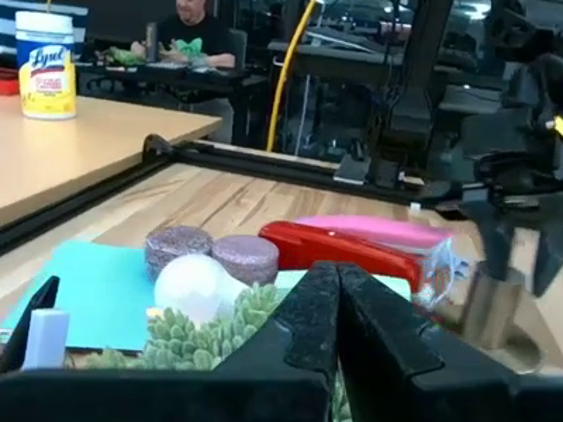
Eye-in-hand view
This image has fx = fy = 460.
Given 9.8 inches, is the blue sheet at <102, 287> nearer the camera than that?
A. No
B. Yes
A
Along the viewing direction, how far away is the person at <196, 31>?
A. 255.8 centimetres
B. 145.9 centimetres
A
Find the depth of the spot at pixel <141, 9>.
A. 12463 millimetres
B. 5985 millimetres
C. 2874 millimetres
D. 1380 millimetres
C
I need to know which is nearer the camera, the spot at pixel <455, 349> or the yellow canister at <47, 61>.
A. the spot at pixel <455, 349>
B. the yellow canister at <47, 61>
A
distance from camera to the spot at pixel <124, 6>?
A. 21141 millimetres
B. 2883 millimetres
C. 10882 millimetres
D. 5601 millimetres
B
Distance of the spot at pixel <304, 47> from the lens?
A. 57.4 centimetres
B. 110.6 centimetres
B
